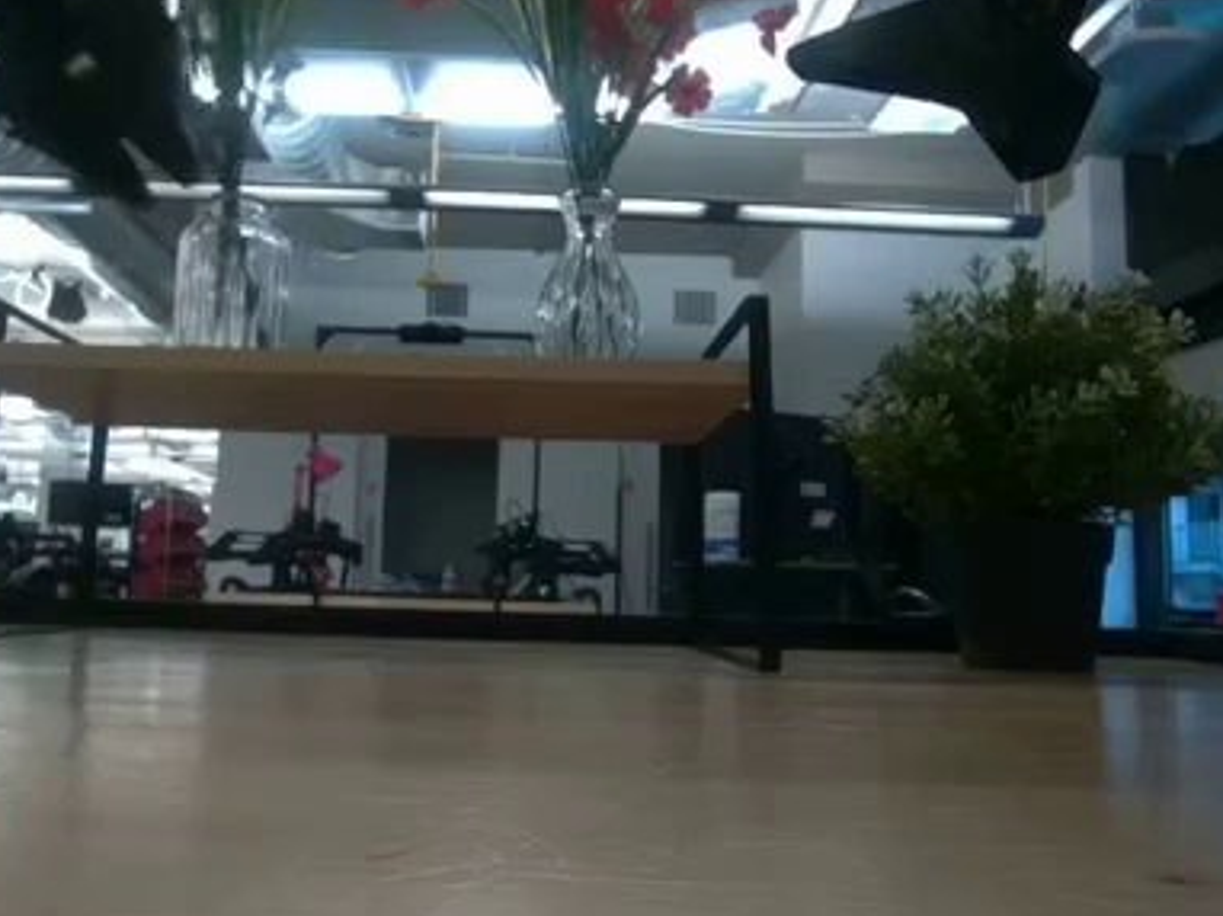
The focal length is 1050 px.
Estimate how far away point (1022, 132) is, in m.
0.32
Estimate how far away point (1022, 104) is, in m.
0.32
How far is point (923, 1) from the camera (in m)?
0.32
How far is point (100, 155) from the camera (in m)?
0.56
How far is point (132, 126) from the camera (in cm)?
50.4
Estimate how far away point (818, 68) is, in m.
0.31
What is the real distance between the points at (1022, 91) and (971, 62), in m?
0.02
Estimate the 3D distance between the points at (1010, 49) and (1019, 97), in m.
0.01
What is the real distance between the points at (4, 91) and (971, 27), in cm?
46.5
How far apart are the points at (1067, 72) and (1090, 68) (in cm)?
0.7
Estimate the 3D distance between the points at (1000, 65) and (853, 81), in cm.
4.3
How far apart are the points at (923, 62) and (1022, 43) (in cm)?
3.7
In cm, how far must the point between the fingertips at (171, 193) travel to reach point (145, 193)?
2.4
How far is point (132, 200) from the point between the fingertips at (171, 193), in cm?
2.6
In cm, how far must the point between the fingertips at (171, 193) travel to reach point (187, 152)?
3.4
